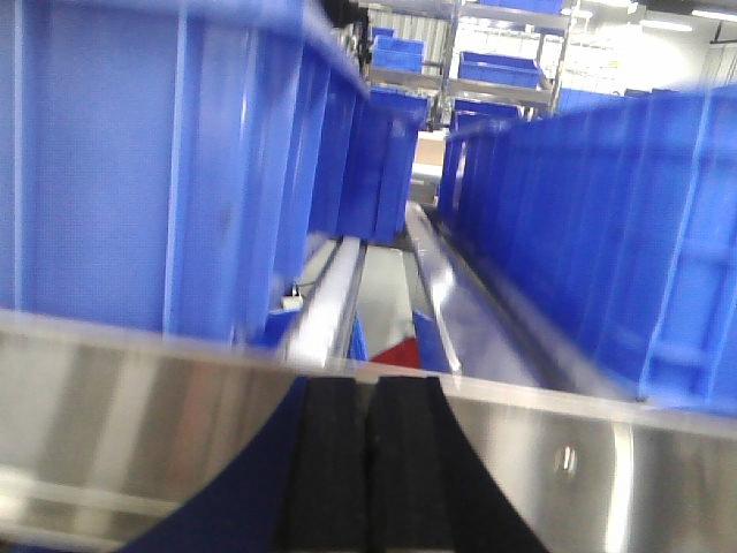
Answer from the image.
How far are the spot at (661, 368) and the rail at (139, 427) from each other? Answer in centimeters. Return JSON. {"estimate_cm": 25.6}
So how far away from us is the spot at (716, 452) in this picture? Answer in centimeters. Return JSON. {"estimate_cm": 22.3}
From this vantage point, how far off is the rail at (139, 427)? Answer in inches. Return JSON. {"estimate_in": 9.0}
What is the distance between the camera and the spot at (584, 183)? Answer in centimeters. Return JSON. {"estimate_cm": 40.1}
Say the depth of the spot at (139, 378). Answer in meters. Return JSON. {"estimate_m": 0.221}
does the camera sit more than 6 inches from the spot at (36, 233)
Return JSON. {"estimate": true}
